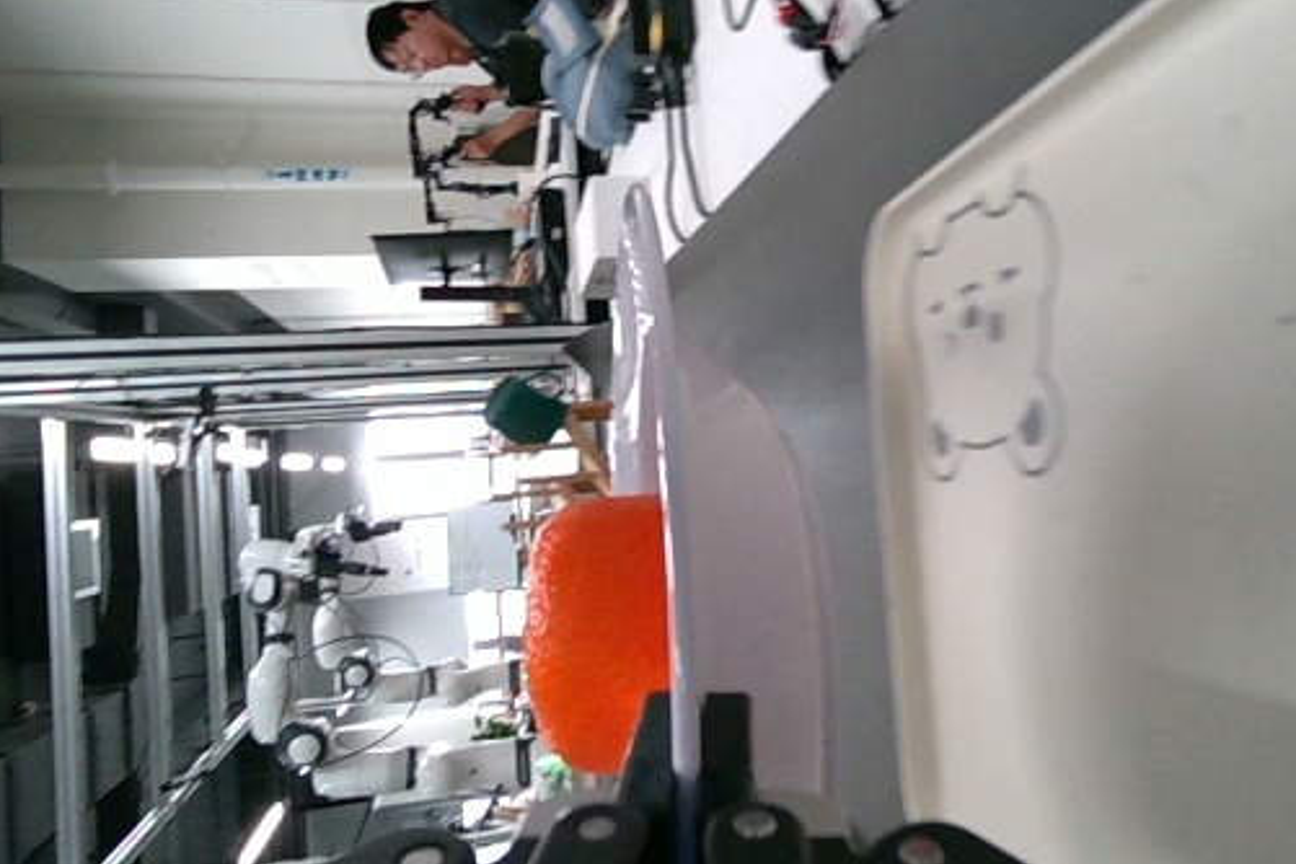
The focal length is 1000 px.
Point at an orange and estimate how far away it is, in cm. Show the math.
Location: (596, 588)
Endpoints: (597, 500), (597, 772)
Size in pixels = 772 - 500 = 272 px
Real size ~ 5.7 cm
Distance = focal length * real size / size in pixels = 1000 * 5.7 / 272 = 21.0 cm
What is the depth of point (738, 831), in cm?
11.6
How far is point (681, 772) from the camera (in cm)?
13.4
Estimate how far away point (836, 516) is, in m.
0.510
